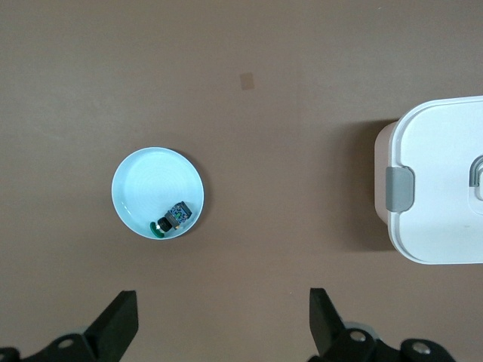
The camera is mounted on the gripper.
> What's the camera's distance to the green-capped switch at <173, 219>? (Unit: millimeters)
~565 mm
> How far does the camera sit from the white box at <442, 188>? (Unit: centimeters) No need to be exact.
~41 cm
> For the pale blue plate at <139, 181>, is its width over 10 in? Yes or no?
No
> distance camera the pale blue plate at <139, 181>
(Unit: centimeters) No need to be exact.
~59 cm
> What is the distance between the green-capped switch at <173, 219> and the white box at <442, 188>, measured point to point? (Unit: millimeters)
~449 mm
